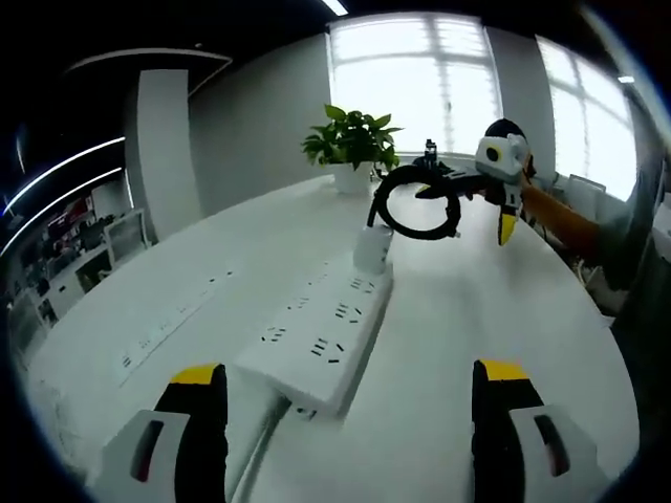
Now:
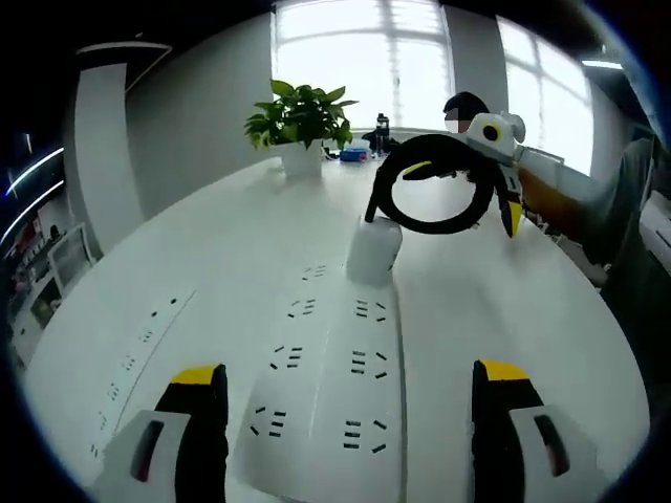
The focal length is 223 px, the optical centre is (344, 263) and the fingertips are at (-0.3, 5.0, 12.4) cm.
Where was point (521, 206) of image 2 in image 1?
[519, 220]
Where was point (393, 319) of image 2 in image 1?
[378, 302]
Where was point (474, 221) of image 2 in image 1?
[454, 231]
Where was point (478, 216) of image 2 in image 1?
[456, 222]
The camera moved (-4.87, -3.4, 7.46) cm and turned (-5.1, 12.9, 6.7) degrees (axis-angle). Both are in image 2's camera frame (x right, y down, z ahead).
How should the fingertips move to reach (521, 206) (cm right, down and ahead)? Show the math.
Match in image 1: (519, 220)
Lens distortion: too large to triangulate
Depth ~ 20.8 cm
Right of the camera ~ 22.3 cm
Down from the camera ~ -7.1 cm
From the fingertips = (right, down, depth) - fingertips = (22.3, -7.1, 20.8) - (-0.3, 5.0, 12.4) = (22.6, -12.1, 8.4) cm
Between the fingers? no
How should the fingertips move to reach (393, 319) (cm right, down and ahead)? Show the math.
Match in image 1: (378, 302)
Lens distortion: small
With the camera's turn undone = (378, 302) rotated by (5.1, -12.9, -6.7) degrees = (331, 280)
Shift in x = 331 - 393 = -62 px
Pixels from centre = 331 - 344 = -13 px
Depth = (focal length * move right - pixels from centre * move ahead) / shift = (223 * (-4.87) - (-13) * 7.46) / (-62) = (-1086.01 - (-96.98)) / (-62) = -989.03 / (-62) = 16.0 cm
Right of the camera ~ 3.7 cm
Down from the camera ~ 4.2 cm
From the fingertips = (right, down, depth) - fingertips = (3.7, 4.2, 16.0) - (-0.3, 5.0, 12.4) = (4.0, -0.8, 3.6) cm
Between the fingers? no
